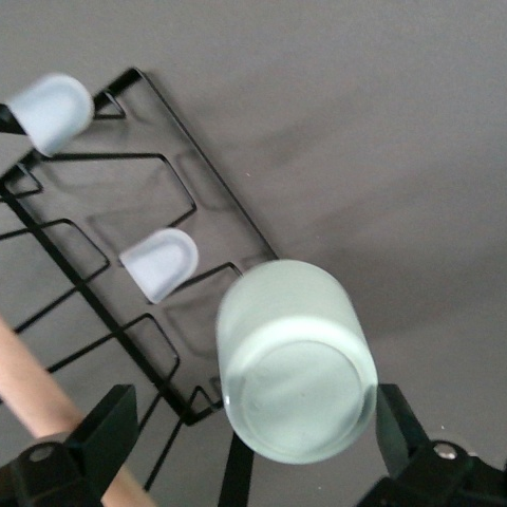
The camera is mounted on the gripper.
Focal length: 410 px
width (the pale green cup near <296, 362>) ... 0.054 m
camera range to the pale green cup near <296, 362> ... 0.141 m
